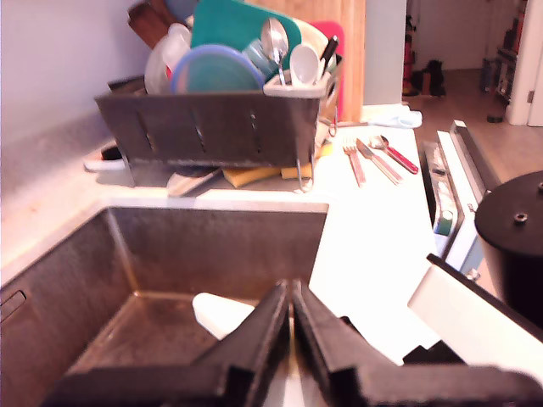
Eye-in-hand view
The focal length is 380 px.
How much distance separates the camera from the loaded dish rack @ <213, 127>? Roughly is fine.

about 55 cm

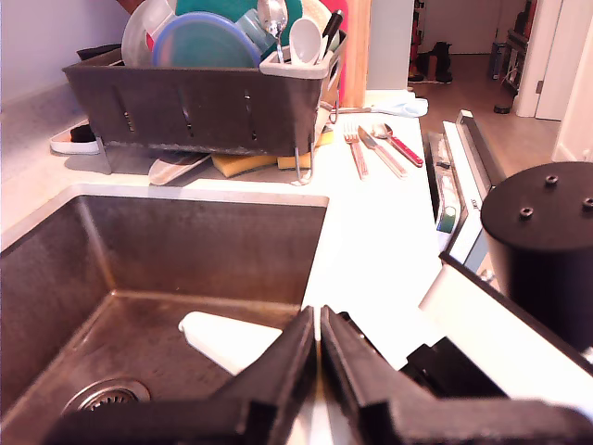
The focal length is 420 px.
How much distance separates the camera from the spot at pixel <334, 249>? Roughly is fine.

about 44 cm

